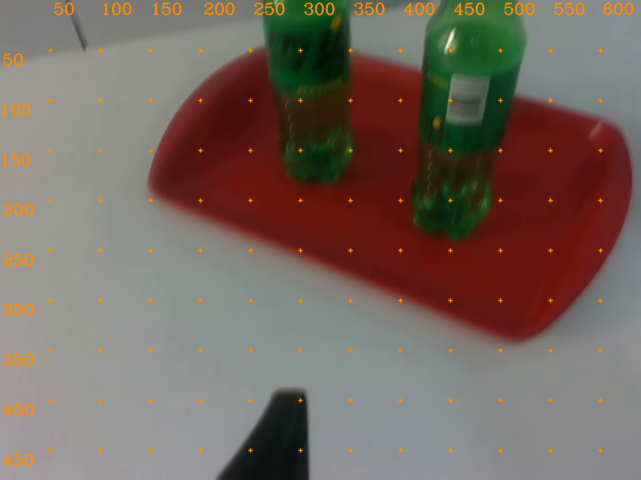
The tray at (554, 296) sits 45.8 centimeters from the camera.
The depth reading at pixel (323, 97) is 48.8 centimeters.
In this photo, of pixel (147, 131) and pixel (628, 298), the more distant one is pixel (147, 131).
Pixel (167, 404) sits 42.9 centimeters from the camera.
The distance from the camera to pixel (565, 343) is 44.7 centimeters.
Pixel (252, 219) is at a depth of 53.3 centimeters.
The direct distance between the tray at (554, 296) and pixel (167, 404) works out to 27.7 centimeters.
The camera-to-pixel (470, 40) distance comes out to 38.5 centimeters.
